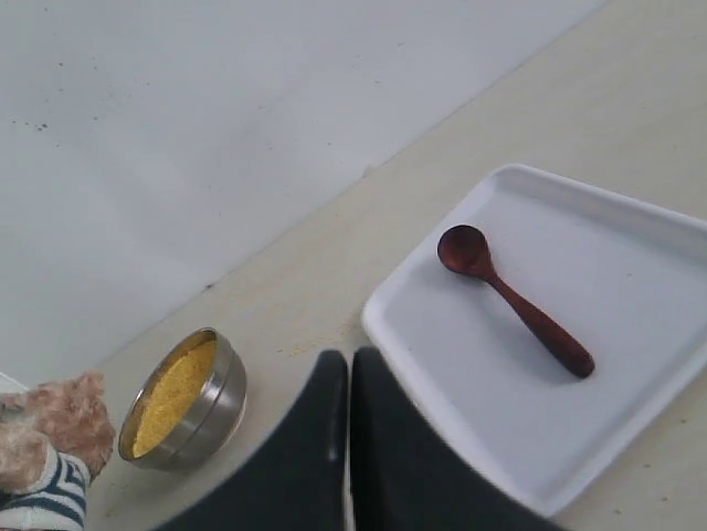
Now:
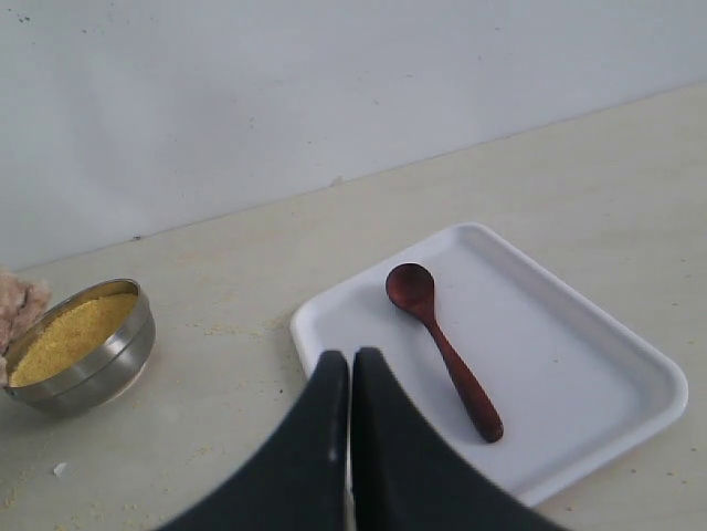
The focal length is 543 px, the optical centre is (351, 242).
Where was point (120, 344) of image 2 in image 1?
[216, 389]
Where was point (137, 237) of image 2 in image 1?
[208, 285]
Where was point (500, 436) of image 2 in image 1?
[593, 368]
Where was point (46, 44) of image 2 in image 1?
[68, 142]
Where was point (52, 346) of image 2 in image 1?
[160, 410]
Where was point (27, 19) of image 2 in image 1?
[44, 126]
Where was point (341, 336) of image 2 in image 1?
[411, 319]
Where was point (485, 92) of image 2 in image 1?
[480, 30]
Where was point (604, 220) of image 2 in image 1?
[641, 114]
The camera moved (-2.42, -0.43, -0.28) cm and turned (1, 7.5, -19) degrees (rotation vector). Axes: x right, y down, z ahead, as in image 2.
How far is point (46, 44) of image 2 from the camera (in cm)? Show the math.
Same point in image 1: (68, 142)
Lens distortion: small
With the camera's turn undone = (68, 142) rotated by (-1, -7.5, 19) degrees = (25, 39)
Disparity in x = 25 - 46 = -21 px
Pixels from centre = 25 - 351 = -326 px
Depth = (focal length * move right - pixels from centre * move ahead) / disparity = (543 * (-2.42) - (-326) * (-0.28)) / (-21) = (-1314.06 - 91.28) / (-21) = -1405.34 / (-21) = 66.9 cm
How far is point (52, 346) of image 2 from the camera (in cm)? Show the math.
Same point in image 1: (160, 410)
Lens distortion: small
With the camera's turn undone = (160, 410) rotated by (-1, -7.5, 19) degrees = (25, 343)
Disparity in x = 25 - 52 = -27 px
Pixels from centre = 25 - 351 = -326 px
Depth = (focal length * move right - pixels from centre * move ahead) / disparity = (543 * (-2.42) - (-326) * (-0.28)) / (-27) = (-1314.06 - 91.28) / (-27) = -1405.34 / (-27) = 52.0 cm
